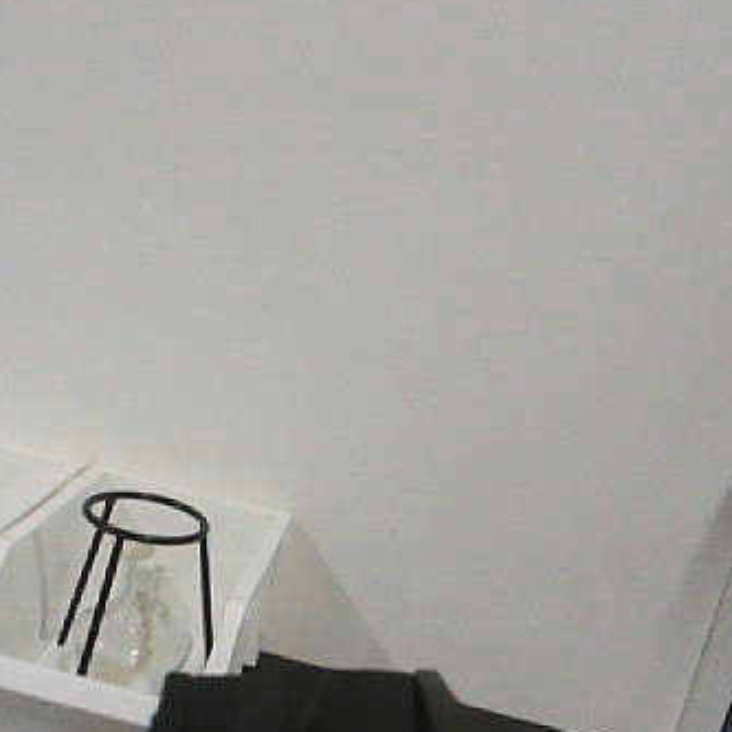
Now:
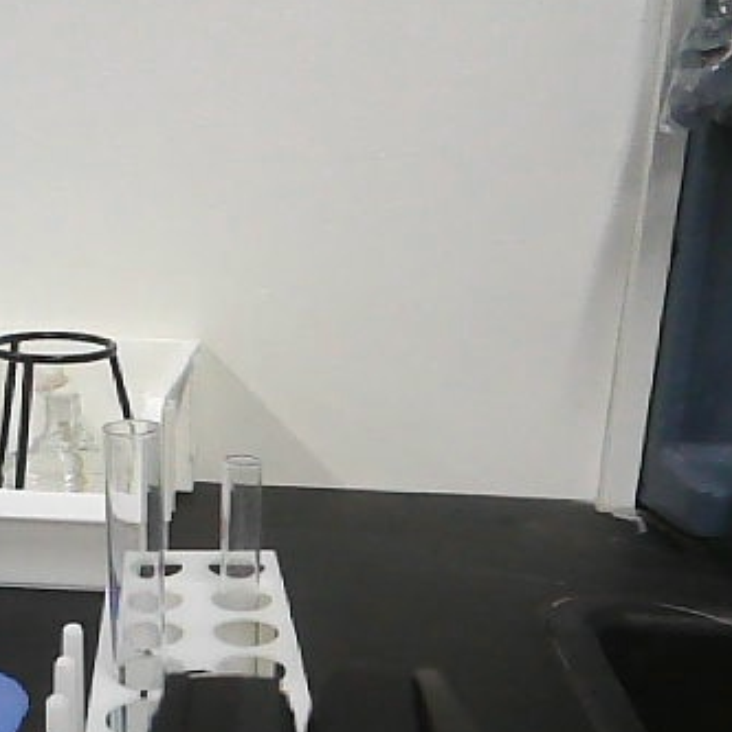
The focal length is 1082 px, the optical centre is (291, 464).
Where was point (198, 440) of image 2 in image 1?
[272, 616]
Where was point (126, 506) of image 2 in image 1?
out of view
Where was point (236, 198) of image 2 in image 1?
[356, 388]
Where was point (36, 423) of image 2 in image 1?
[116, 589]
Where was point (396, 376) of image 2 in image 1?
[483, 590]
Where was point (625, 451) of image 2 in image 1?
[706, 717]
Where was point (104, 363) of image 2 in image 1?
[193, 548]
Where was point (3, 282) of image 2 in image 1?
[112, 423]
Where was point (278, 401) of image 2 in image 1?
[358, 589]
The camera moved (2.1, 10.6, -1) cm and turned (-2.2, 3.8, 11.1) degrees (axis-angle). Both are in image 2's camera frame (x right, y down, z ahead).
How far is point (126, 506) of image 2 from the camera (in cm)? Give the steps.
Same point in image 1: out of view, so can't triangulate
Estimated depth: about 33.4 cm
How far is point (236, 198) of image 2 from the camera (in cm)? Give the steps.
Same point in image 1: (356, 388)
Lens distortion: small
With the camera's turn undone = (356, 388) rotated by (2.2, -3.8, -11.1) degrees = (265, 342)
Shift in y = 342 - 198 = 144 px
Pixels from centre = 342 - 464 = -122 px
Depth = (focal length * move down - pixels from centre * move ahead) / shift = (1082 * 10.6 - (-122) * (-1)) / 144 = (11469.2 - 122) / 144 = 11347.2 / 144 = 78.8 cm
